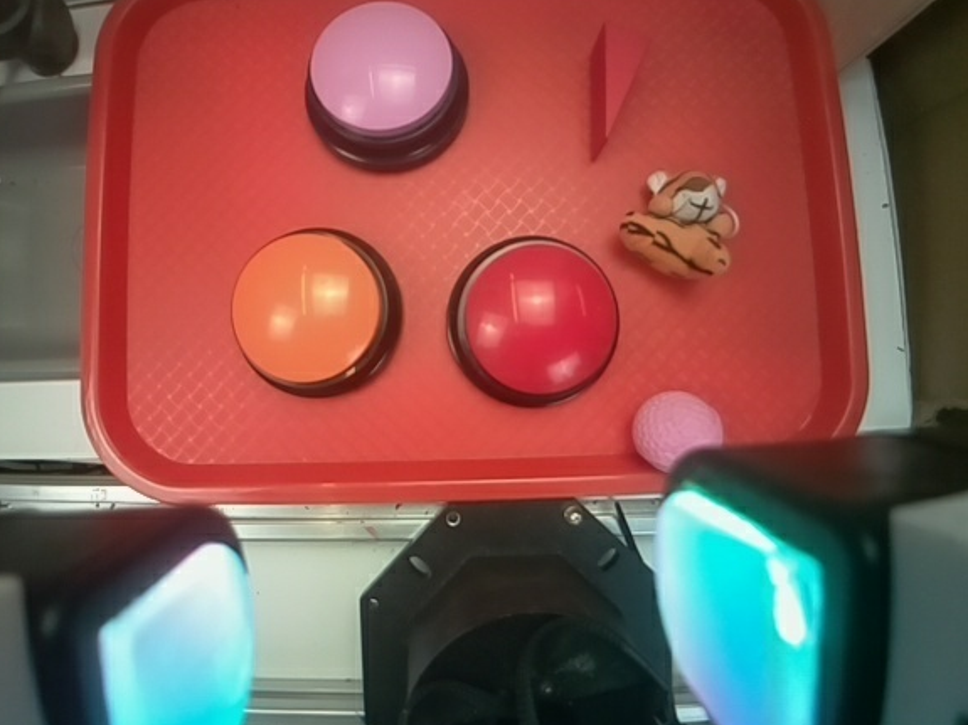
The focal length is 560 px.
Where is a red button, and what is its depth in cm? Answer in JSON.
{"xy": [534, 318], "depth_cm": 26.4}
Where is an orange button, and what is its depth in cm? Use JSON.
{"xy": [312, 308], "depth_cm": 26.2}
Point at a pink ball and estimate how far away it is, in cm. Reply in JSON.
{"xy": [677, 426], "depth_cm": 27.2}
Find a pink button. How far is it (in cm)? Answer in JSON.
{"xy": [384, 74], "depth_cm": 27.4}
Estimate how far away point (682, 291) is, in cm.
29.7
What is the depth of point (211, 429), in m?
0.290
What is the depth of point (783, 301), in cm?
29.8
